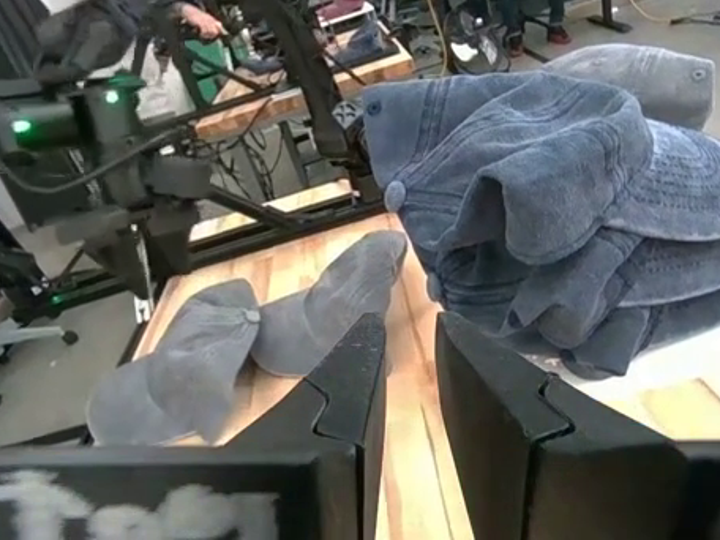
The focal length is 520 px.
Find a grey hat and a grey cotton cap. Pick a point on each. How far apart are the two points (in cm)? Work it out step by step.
Grey hat: at (161, 400), depth ≈ 56.0 cm
Grey cotton cap: at (308, 318), depth ≈ 57.2 cm
Gap across the image ≈ 18.3 cm
Depth gap = 57.2 − 56.0 = 1.2 cm
Distance = √(gap across the image² + depth gap²) = √(18.3² + 1.2²) = 18.3 cm
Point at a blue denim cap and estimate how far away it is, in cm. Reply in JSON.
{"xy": [523, 160], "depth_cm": 19.7}
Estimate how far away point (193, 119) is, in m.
1.86
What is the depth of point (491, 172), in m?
0.19
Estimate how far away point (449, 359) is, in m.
0.10
